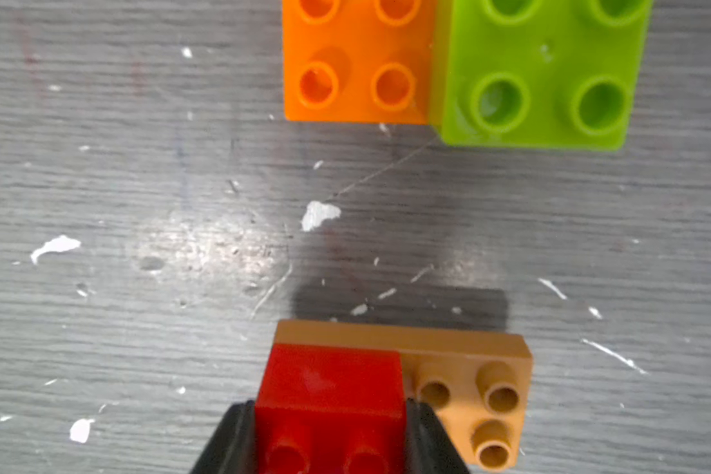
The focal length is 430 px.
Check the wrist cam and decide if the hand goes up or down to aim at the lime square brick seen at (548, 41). up
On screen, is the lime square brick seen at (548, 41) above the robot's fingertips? yes
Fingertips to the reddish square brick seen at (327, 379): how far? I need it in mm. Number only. 10
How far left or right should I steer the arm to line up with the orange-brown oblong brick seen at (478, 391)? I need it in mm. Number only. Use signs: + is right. 31
